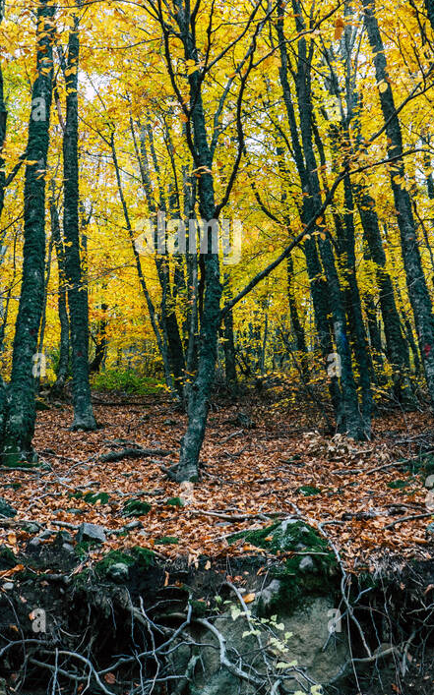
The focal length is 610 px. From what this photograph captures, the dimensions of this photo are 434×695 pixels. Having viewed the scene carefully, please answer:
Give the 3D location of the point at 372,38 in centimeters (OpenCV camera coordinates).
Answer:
(303, -604, 1148)

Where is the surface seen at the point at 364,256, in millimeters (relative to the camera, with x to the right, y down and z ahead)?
(4472, -2862, 18648)

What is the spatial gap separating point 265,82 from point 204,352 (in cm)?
1140

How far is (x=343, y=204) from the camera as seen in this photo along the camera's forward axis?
13.9 metres

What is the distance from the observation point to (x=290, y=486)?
29.0ft

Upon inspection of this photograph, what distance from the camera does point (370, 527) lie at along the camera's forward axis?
21.5 feet

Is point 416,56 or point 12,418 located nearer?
point 12,418

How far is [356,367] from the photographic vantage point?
1445 centimetres

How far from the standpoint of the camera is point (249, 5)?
1210 centimetres

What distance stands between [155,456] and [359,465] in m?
3.83

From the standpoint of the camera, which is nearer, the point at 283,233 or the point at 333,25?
the point at 333,25

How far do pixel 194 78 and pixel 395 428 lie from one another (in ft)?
30.0

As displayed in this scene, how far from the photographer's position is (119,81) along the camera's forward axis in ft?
51.0

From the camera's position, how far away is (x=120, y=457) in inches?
455

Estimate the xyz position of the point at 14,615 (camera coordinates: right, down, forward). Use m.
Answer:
(-1.73, 2.25, 5.40)

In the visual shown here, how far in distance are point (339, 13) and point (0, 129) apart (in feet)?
24.4

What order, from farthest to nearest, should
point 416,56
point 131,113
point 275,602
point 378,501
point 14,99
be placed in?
point 14,99
point 131,113
point 416,56
point 378,501
point 275,602

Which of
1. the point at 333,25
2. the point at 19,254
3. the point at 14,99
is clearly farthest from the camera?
the point at 19,254

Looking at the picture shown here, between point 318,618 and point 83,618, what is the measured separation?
6.74ft

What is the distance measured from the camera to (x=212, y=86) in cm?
1674

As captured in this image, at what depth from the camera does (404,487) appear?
27.3 ft

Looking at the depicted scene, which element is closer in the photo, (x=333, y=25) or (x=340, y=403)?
(x=333, y=25)

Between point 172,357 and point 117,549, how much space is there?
14794mm
